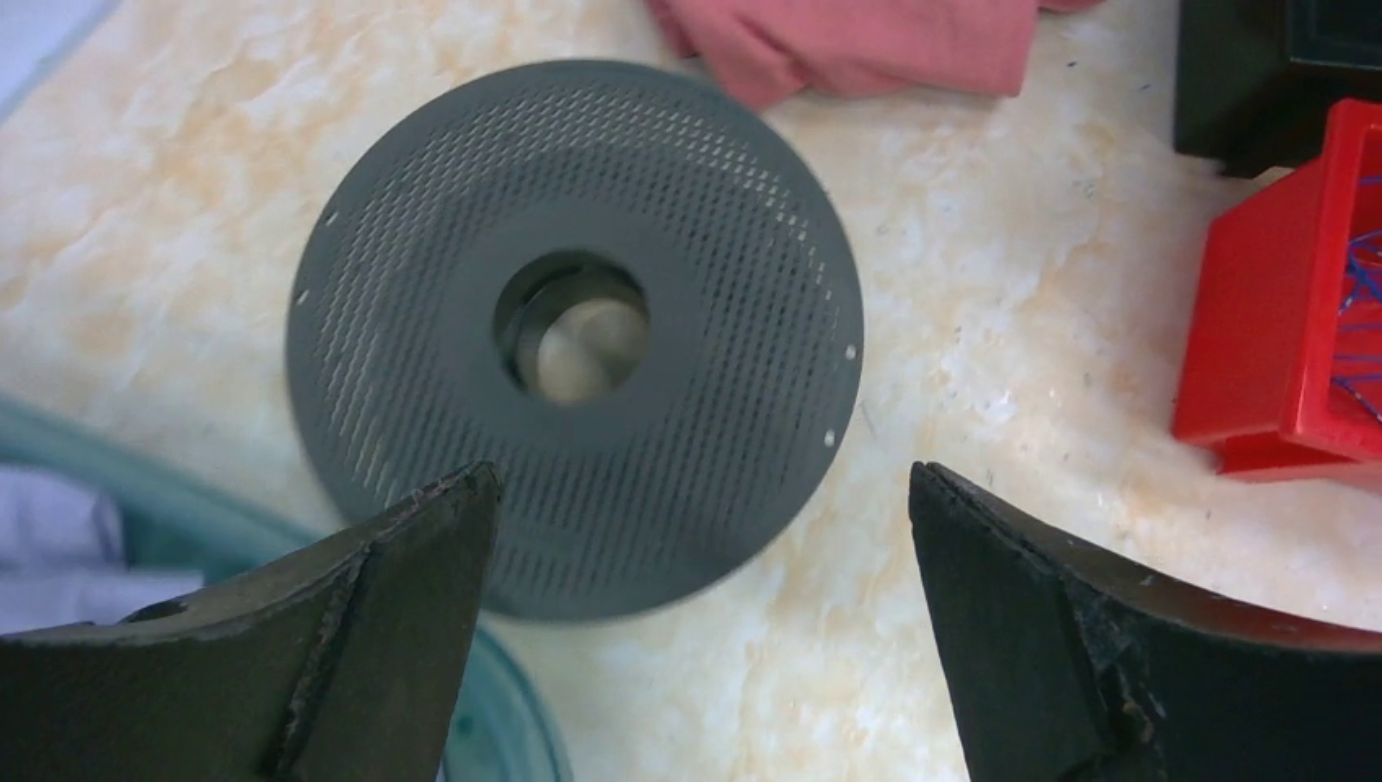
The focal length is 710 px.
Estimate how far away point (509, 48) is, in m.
0.336
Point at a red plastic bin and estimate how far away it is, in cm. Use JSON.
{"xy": [1263, 411], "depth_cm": 24.0}
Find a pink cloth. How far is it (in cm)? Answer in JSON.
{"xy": [846, 48], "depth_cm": 28.7}
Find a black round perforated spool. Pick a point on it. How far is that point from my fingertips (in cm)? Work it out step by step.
Where the fingertips would meet: pixel (702, 482), depth ≈ 14.9 cm
Black round perforated spool: pixel (592, 158), depth ≈ 25.0 cm
Ahead = object depth - fingertip depth = 25.0 - 14.9 = 10.1 cm
Right of the fingertips ≈ -3.9 cm
Down from the fingertips ≈ -10.2 cm
Straight-line distance = √(ahead² + right² + down²) = √(10.1² + (-3.9)² + (-10.2)²) = 14.9 cm
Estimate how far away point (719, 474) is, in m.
0.231
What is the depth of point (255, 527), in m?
0.216
